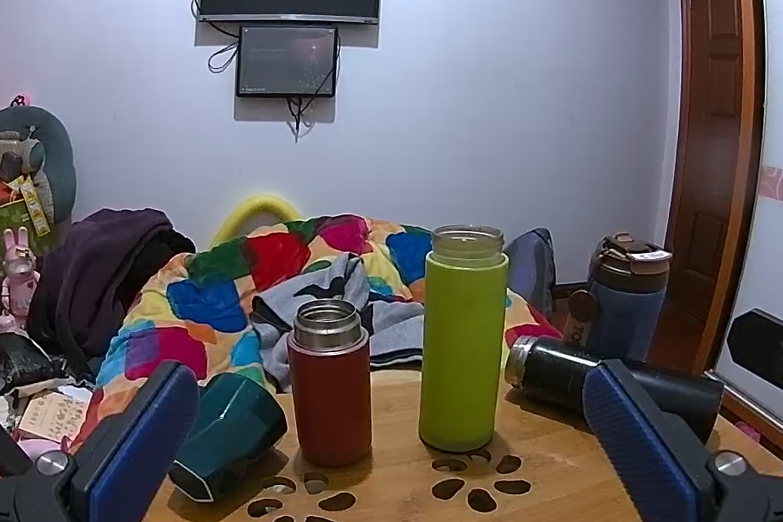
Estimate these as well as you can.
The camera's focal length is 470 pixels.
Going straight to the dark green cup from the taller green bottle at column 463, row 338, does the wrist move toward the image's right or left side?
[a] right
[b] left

b

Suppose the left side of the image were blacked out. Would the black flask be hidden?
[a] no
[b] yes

a

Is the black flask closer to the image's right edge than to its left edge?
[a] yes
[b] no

a

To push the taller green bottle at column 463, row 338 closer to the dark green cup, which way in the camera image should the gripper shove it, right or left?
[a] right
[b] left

b

